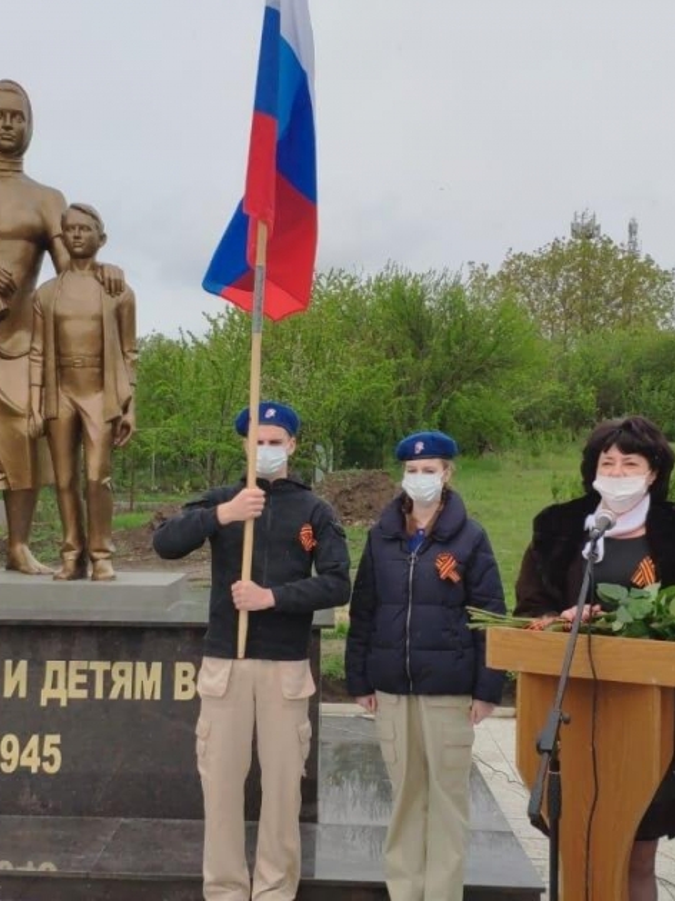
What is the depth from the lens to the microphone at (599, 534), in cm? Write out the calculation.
Opposite edges: (605, 509), (588, 560)
Actual size across the view: about 13.6 cm
Apparent size = sqrt((605 - 588)^2 + (560 - 509)^2) = 54 px
Focal length: about 1110 px
Distance = focal length * actual size / apparent size = 1110 * 13.6 / 54 = 279.6 cm
